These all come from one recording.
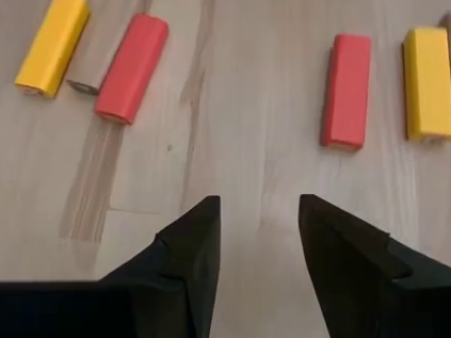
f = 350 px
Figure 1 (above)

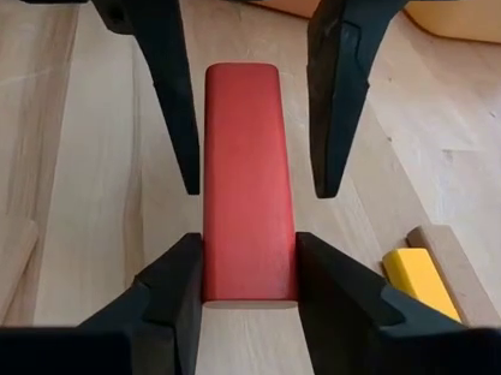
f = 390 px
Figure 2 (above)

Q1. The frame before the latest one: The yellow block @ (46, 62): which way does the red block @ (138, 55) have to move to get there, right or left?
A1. left

